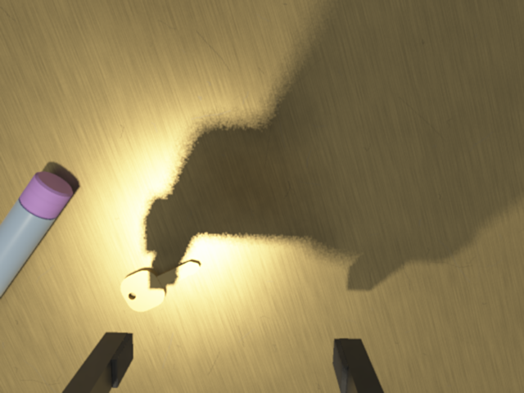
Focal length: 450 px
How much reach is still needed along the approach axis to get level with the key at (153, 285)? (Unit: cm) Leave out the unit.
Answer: 4.4
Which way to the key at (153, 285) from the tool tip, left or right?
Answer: left
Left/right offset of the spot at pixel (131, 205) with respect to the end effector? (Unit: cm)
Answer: 5.1 left
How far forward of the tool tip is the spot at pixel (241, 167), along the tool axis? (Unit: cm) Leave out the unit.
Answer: 4.5
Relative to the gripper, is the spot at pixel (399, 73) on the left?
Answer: No
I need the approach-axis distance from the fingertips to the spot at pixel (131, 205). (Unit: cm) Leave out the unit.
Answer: 4.6
